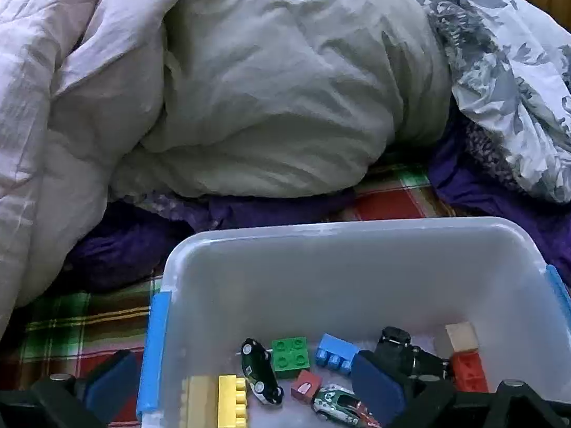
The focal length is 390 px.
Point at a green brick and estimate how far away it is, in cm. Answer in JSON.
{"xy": [290, 356], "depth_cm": 33.3}
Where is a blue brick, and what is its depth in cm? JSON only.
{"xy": [337, 349], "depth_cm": 32.7}
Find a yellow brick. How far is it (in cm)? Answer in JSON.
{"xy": [233, 405], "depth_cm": 30.9}
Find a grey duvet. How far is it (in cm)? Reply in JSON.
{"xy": [285, 80], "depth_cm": 31.2}
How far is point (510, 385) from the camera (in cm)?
8.2
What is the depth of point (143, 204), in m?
0.429
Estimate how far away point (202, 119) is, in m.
0.336
